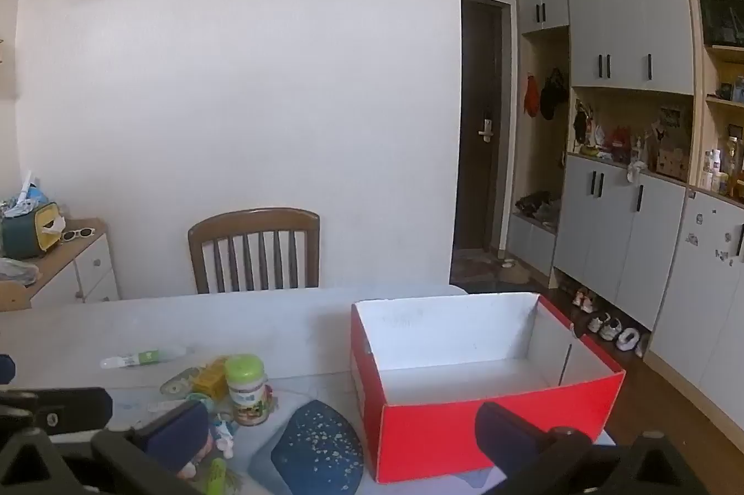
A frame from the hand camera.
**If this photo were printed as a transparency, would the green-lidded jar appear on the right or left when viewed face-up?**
left

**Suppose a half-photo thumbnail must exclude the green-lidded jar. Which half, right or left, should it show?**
right

